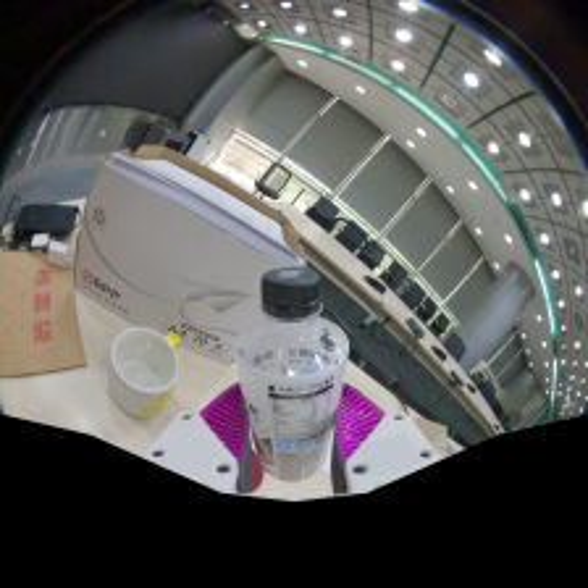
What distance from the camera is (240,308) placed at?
0.292m

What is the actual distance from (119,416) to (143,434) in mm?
37

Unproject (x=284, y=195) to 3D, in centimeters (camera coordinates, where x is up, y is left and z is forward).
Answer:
(201.4, 22.1, 446.3)

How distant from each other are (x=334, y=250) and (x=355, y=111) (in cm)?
394.5

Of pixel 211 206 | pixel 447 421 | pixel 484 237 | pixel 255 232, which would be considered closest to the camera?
pixel 211 206

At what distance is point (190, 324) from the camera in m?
0.300

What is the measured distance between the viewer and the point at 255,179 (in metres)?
4.077

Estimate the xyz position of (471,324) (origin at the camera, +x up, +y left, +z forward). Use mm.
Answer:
(-616, -3439, 3460)

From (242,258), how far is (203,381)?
206 millimetres

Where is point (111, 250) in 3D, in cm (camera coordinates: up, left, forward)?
(5.3, 23.0, 21.3)

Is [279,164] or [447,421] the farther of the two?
[279,164]

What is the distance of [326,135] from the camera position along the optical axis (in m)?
3.859

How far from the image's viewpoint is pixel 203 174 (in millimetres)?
396

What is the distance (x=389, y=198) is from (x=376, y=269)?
1603 millimetres

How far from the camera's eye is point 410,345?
1.606m

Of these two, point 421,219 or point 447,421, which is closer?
point 447,421

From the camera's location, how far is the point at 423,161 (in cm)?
348.7

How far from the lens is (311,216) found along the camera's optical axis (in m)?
4.238

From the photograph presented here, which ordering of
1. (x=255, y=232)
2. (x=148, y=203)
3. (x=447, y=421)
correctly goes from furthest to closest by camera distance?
(x=447, y=421) > (x=255, y=232) > (x=148, y=203)

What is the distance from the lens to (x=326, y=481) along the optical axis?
0.287 meters

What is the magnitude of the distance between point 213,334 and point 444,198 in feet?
18.583

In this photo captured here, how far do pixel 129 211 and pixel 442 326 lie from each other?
6.525 m

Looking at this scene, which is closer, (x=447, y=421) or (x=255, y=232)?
(x=255, y=232)
